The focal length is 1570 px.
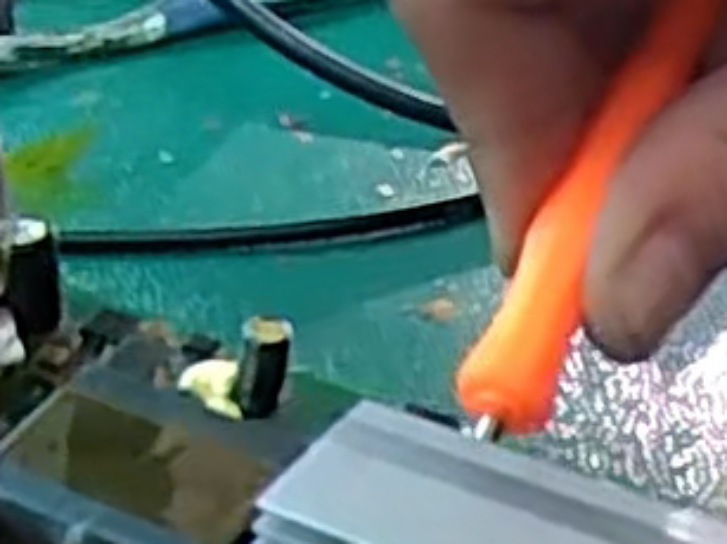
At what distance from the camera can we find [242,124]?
0.301m

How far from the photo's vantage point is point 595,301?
0.184 metres

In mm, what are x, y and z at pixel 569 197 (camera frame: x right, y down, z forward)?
(25, -9, 189)

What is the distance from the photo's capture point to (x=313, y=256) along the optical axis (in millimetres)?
261

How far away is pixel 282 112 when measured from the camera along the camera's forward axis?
305mm

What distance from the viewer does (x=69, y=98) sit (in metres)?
0.311

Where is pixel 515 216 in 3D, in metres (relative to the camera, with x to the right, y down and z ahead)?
(0.019, -0.007, 0.195)

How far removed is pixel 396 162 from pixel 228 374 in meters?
0.102

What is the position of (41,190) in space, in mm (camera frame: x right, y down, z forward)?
(-57, -14, 276)

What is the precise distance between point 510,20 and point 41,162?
0.121 meters

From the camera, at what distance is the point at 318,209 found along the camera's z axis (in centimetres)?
27.8

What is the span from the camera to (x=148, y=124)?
11.86 inches

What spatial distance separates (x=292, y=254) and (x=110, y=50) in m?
0.090

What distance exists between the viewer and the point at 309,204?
0.915 feet

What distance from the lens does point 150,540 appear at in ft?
0.445
